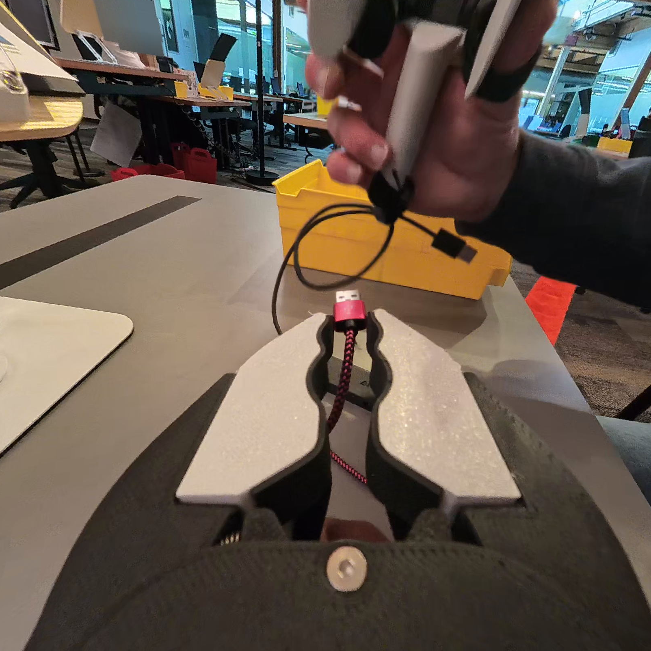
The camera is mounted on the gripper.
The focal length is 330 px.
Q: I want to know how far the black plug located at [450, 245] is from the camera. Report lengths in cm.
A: 31.8
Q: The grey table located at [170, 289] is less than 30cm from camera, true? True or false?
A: false
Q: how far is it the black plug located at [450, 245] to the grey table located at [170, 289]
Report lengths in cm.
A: 30.3
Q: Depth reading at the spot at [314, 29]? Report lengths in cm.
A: 18.1
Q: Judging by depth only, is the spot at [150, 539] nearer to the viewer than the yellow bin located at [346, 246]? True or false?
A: true
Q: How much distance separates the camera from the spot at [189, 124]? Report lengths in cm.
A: 317.2
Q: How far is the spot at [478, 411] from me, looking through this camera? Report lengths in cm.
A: 7.7
